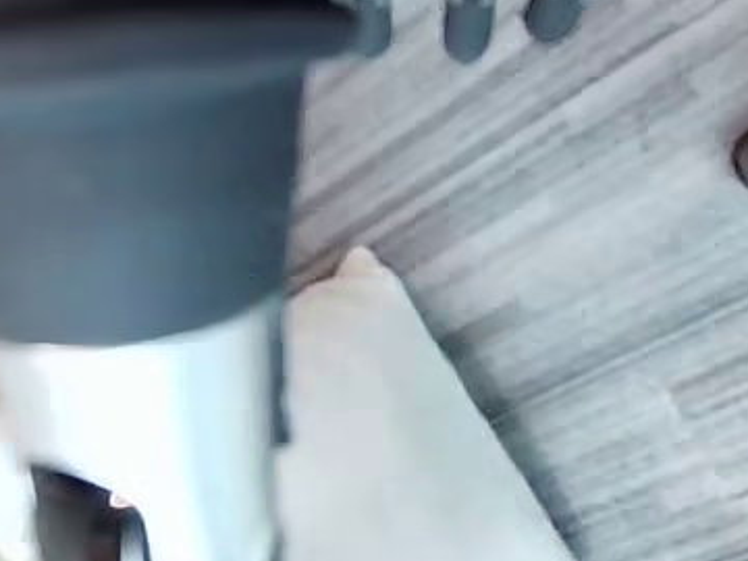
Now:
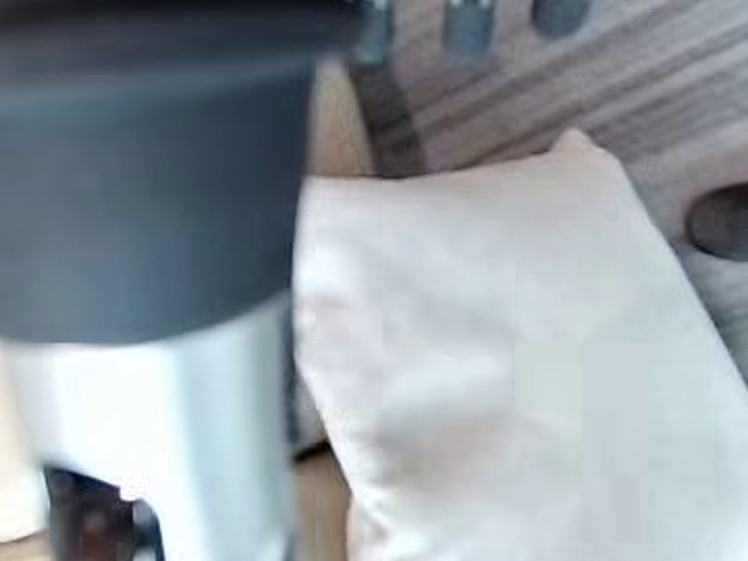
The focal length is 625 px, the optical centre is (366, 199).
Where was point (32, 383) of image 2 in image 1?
on the gripper
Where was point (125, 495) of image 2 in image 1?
moved
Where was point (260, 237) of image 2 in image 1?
on the gripper
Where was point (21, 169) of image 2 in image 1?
on the gripper
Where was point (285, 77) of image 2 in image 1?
on the gripper
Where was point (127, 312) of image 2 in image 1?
on the gripper
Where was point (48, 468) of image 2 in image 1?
on the gripper
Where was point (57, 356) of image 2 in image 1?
on the gripper
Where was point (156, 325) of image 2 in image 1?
on the gripper
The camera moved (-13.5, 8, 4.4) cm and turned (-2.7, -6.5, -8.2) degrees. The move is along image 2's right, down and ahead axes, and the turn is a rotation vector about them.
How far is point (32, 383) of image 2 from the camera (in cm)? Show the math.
In image 1: it moves with the camera, so can't triangulate
Depth ≈ 7.6 cm
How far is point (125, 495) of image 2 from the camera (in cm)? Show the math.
In image 1: it moved, so can't triangulate
Depth ≈ 7.7 cm
